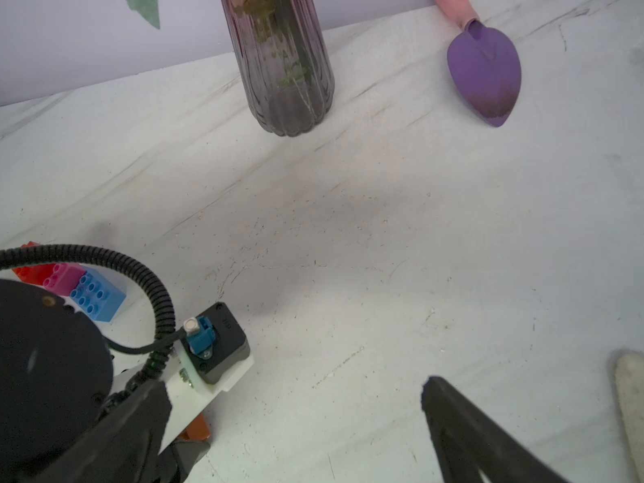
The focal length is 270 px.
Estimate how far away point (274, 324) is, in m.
0.260
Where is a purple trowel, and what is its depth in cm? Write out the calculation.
Pixel: (483, 80)
Edge pixels: (448, 66), (517, 54)
Size in pixels = sqrt((517 - 448)**2 + (66 - 54)**2) = 70 px
Actual size ~ 7.0 cm
Distance = focal length * actual size / size in pixels = 270 * 7.0 / 70 = 27.0 cm
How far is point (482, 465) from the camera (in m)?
0.067
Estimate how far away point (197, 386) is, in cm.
15.1
